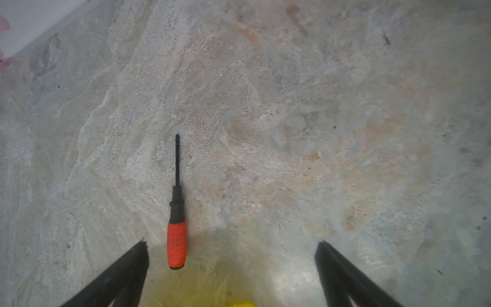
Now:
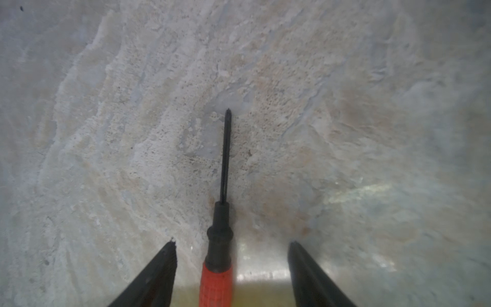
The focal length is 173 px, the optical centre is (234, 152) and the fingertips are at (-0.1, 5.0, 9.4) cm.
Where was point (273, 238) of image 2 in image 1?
[208, 203]
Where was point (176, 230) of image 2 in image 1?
[154, 208]
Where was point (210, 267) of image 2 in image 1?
[171, 222]
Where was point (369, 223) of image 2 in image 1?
[253, 187]
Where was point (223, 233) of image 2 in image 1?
[178, 202]
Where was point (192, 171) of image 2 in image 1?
[161, 170]
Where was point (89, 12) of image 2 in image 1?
[99, 88]
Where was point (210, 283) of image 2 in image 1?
[171, 230]
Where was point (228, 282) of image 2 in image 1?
[182, 230]
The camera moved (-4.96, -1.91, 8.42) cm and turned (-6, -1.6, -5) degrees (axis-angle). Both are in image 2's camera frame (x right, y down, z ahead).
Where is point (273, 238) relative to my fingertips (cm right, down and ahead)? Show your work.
In image 1: (208, 203)
Lens distortion: small
Without the rotation = (208, 203) rotated by (6, 1.6, 5) degrees = (210, 182)
Disparity in x = 210 - 273 = -63 px
Pixels from centre = 210 - 234 = -24 px
Depth = (focal length * move right - pixels from centre * move ahead) / disparity = (173 * (-4.96) - (-24) * 8.42) / (-63) = (-858.08 - (-202.08)) / (-63) = -656 / (-63) = 10.4 cm
Right of the camera ~ 2.4 cm
Down from the camera ~ 4.9 cm
Offset = (right, down, depth) - fingertips = (2.4, 4.9, 10.4) - (-0.1, 5.0, 9.4) = (2.5, -0.1, 1.0) cm
Between the fingers? maybe
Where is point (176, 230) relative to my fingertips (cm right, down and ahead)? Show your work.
In image 1: (154, 208)
Lens distortion: small
Without the rotation = (154, 208) rotated by (6, 1.6, 5) degrees = (158, 181)
Disparity in y = 181 - 230 = -49 px
Pixels from centre = 181 - 152 = 29 px
Depth = (focal length * move down - pixels from centre * move ahead) / disparity = (173 * (-1.91) - 29 * 8.42) / (-49) = (-330.43 - 244.18) / (-49) = -574.61 / (-49) = 11.7 cm
Right of the camera ~ -3.9 cm
Down from the camera ~ 5.0 cm
Offset = (right, down, depth) - fingertips = (-3.9, 5.0, 11.7) - (-0.1, 5.0, 9.4) = (-3.8, 0.0, 2.3) cm
Between the fingers? no
